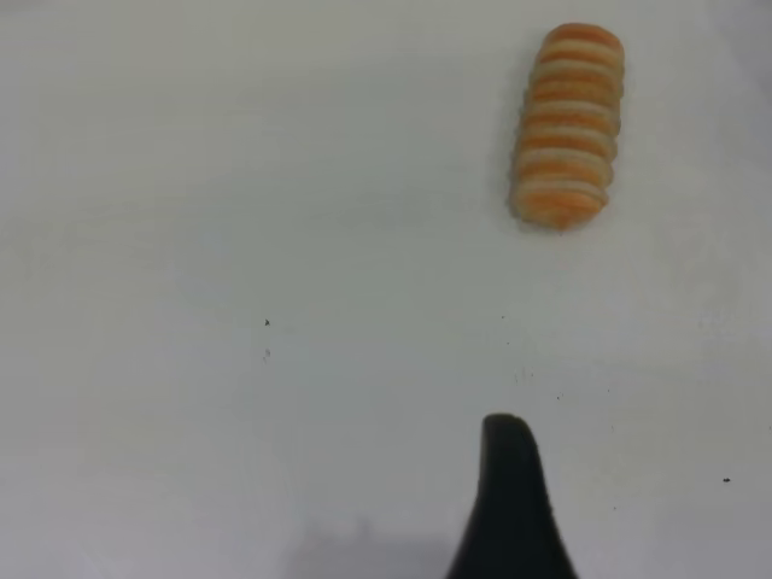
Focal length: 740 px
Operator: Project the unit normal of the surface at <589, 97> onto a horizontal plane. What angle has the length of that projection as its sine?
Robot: 10°.
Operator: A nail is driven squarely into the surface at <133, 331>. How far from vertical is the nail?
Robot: 0°.
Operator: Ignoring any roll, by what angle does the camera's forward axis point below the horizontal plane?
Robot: 71°.
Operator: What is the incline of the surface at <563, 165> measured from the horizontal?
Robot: 10°.
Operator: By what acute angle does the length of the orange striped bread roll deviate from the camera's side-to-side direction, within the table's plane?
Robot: 78°.
